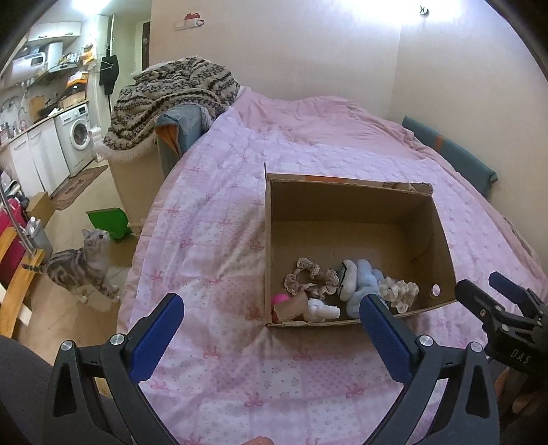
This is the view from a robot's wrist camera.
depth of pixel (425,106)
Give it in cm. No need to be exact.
About 108 cm from the camera.
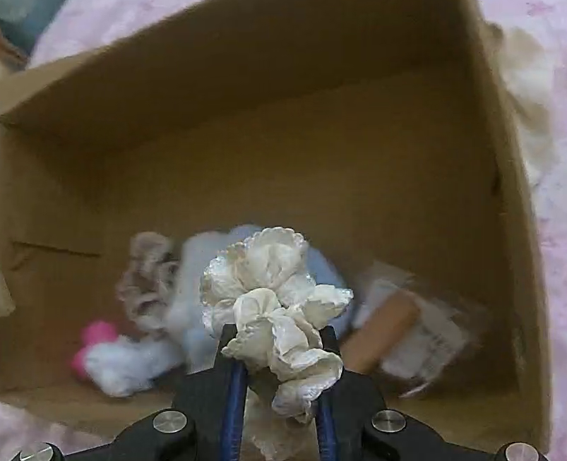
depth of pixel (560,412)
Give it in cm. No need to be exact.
About 16 cm from the camera.
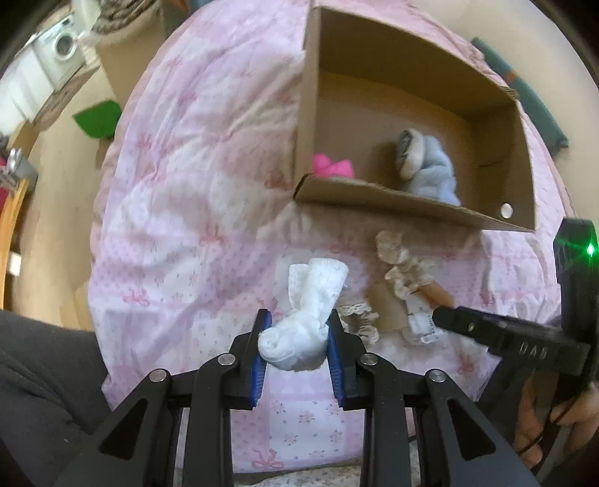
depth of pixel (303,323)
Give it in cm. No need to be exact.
About 10 cm from the camera.
